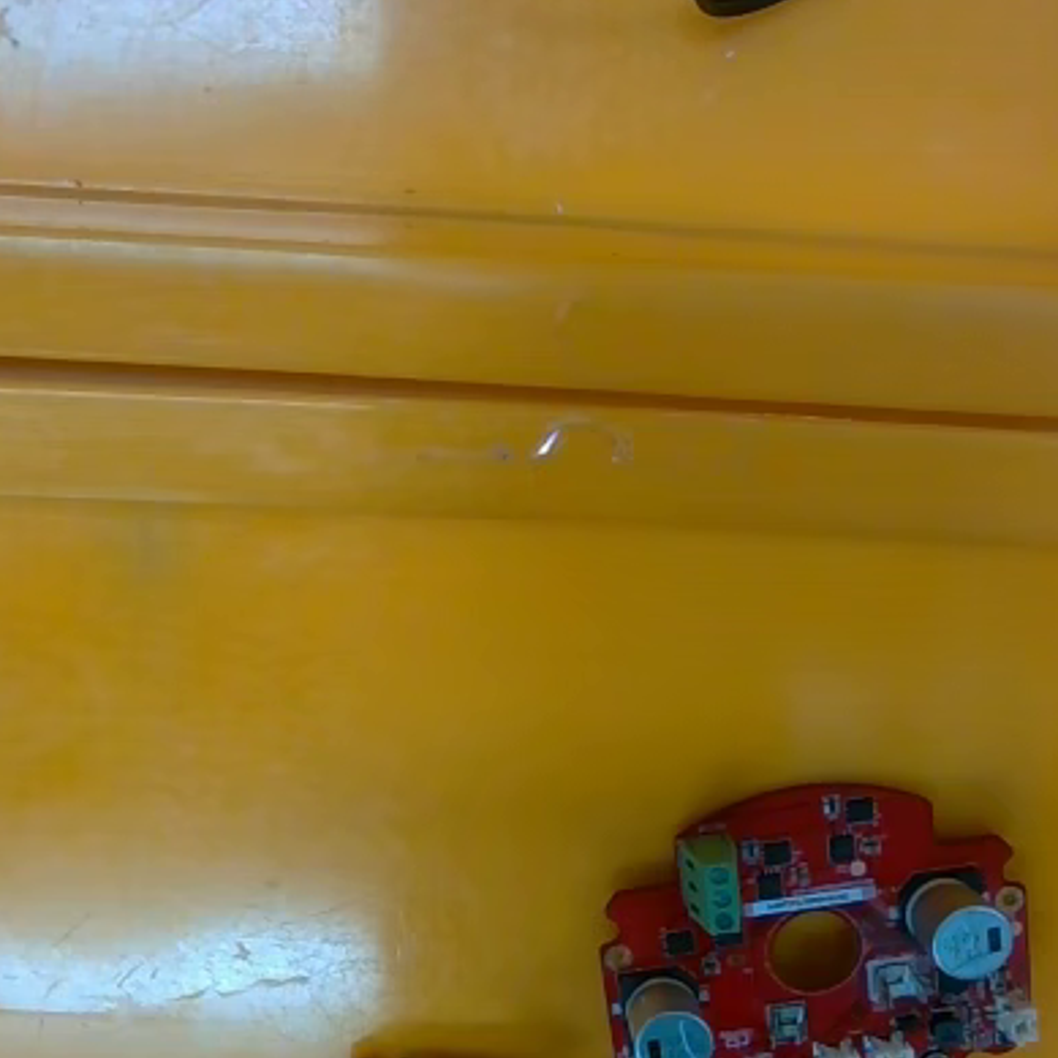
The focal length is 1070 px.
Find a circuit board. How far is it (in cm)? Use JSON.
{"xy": [828, 975], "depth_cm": 23.4}
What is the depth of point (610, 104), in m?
0.17
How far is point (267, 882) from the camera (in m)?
0.23
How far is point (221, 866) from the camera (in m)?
0.23
